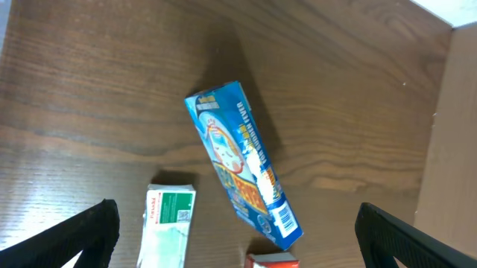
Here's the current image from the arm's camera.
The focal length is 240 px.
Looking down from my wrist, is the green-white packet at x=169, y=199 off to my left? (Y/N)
Y.
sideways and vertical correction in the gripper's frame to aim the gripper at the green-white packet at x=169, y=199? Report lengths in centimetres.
Shift 7.4 centimetres left and 10.5 centimetres down.
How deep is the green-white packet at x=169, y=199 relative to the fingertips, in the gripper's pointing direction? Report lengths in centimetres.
13.7 centimetres ahead.
